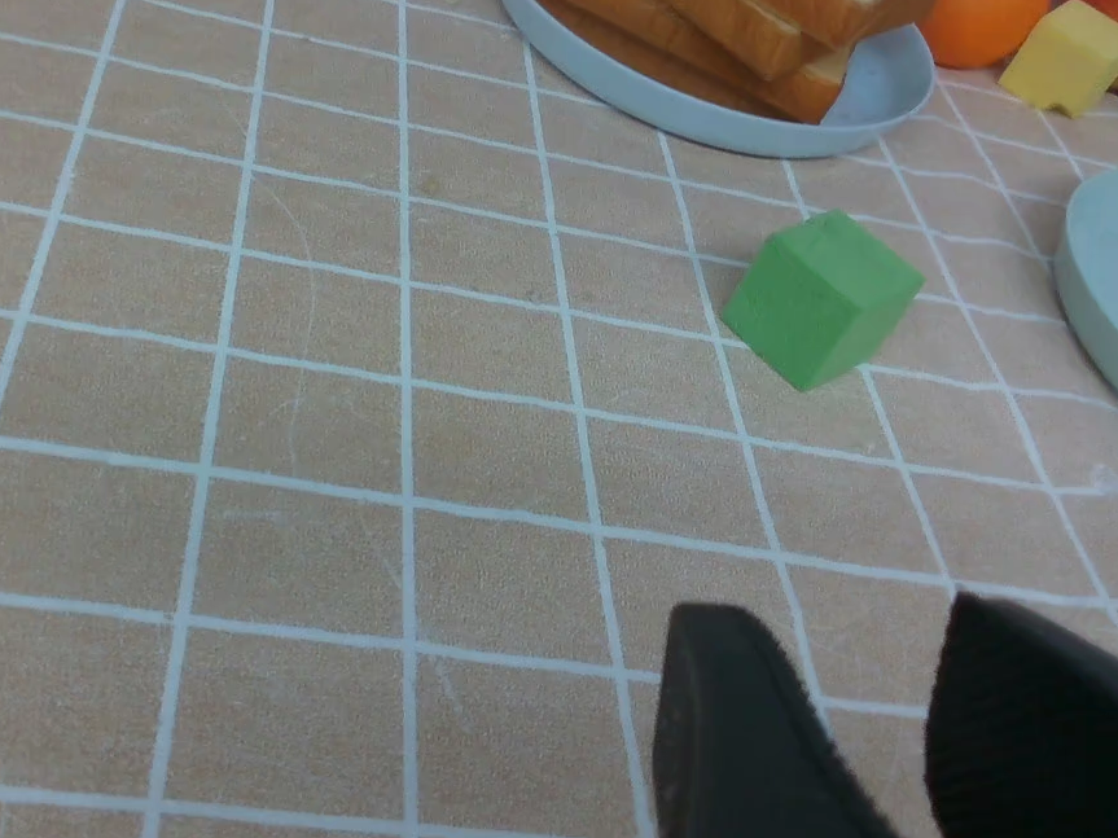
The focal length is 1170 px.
Prompt: How wide is the yellow cube, for grasping purposes?
Response: about 38 mm

Prompt: depth from camera for the yellow cube
Response: about 481 mm

